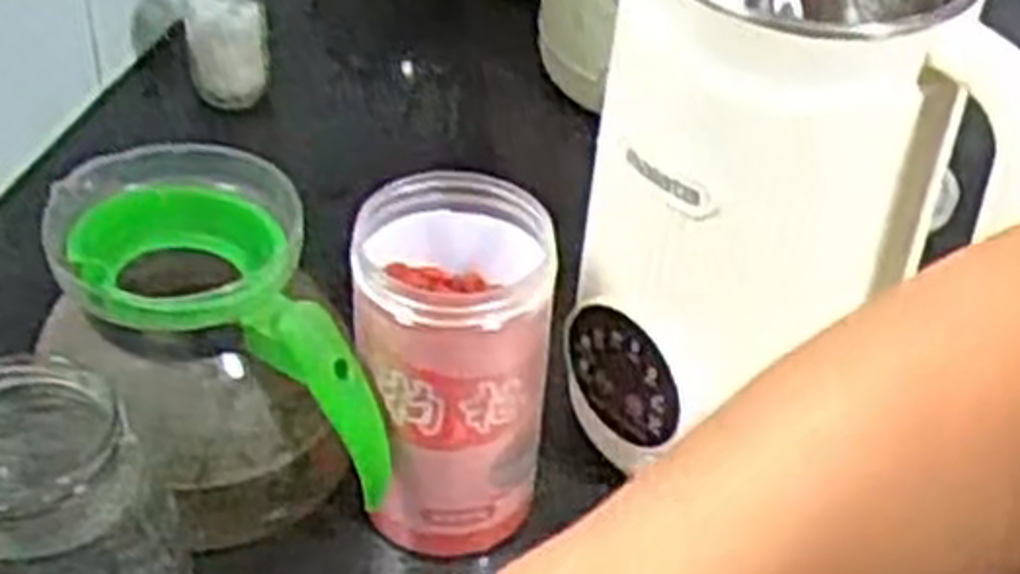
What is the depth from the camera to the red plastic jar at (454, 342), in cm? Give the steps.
Edges: (452, 171), (452, 558)
Real size across the line of sight ≈ 16.8 cm
Size in pixels = 558 - 171 = 387 px
Focal length ≈ 1430 px
Distance from the camera = focal length * real size / size in pixels = 1430 * 16.8 / 387 = 62.1 cm
